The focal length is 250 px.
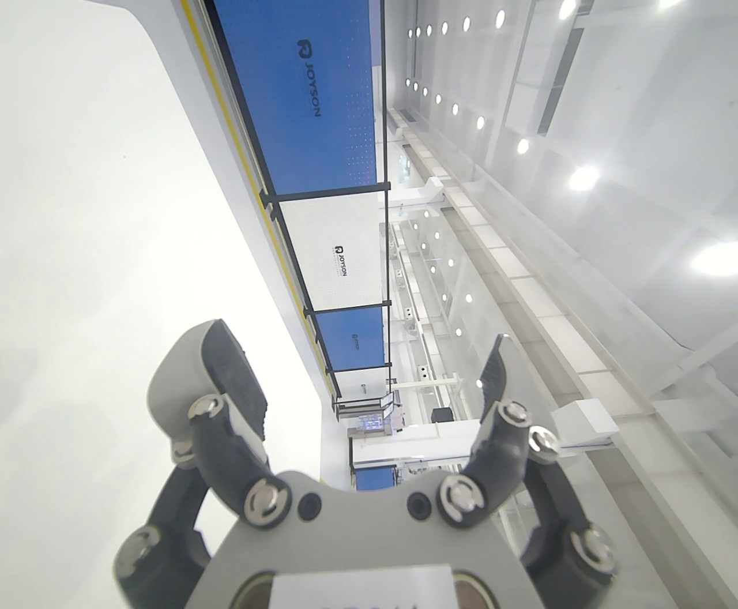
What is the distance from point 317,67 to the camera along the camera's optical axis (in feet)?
3.930

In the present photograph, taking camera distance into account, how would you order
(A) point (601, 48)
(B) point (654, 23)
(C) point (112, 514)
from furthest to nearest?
(A) point (601, 48), (B) point (654, 23), (C) point (112, 514)

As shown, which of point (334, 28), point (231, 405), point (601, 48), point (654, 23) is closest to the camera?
point (231, 405)

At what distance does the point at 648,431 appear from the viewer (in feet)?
9.238

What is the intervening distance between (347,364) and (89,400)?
109.20 inches

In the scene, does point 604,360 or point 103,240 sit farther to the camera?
point 604,360

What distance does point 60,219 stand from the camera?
6.27 inches

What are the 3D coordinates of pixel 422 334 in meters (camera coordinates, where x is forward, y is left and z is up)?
(5.412, -1.259, -0.475)

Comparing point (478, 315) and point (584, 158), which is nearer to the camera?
point (584, 158)

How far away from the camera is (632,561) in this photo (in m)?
2.604

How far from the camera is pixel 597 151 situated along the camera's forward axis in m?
2.861

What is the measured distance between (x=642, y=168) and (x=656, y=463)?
2.985 meters

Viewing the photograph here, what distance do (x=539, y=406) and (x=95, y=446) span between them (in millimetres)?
262

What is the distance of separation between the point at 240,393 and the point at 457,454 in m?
3.729

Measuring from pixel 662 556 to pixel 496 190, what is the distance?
4.999 metres

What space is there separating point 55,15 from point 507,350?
336mm

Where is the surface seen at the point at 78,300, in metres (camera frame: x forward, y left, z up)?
(0.167, 0.185, 0.008)

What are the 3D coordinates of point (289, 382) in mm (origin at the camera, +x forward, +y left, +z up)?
(627, 180, -171)

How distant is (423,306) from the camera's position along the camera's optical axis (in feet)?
18.691

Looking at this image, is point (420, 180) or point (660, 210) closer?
point (660, 210)

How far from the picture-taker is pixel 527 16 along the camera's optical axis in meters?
3.281

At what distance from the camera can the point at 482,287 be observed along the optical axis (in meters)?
4.657

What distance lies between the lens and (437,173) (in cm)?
561.6
